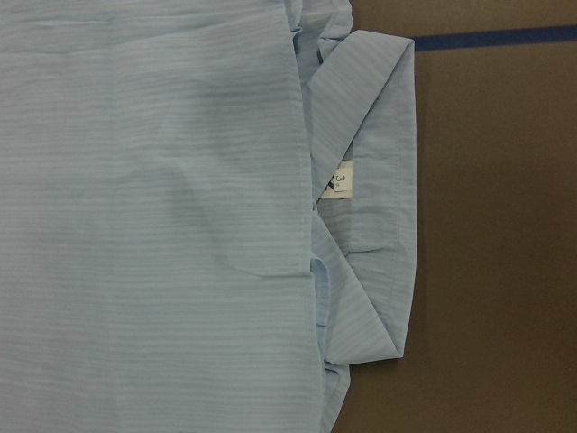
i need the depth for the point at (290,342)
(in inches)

about 10.9 inches

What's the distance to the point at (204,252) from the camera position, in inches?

about 11.6 inches

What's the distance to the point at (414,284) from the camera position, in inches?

about 10.5 inches

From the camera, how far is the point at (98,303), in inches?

about 12.2 inches

